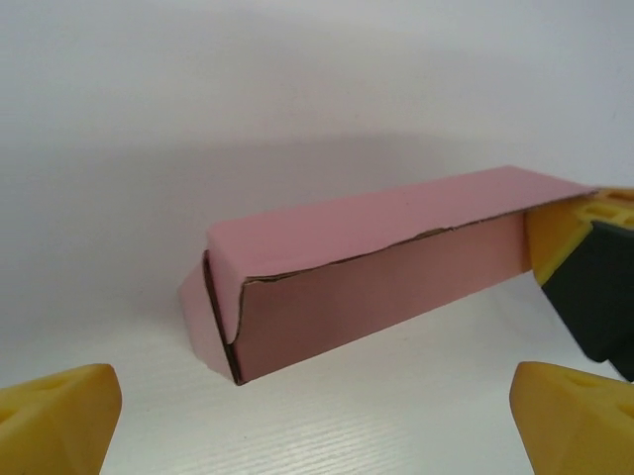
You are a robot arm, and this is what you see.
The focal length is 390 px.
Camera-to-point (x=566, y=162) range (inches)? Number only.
13.6
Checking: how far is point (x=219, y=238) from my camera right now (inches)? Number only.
4.8
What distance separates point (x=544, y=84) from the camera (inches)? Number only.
14.0
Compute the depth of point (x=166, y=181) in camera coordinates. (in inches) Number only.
8.5
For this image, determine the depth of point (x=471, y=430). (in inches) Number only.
10.0
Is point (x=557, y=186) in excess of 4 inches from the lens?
Yes
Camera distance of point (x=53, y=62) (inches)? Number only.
8.1
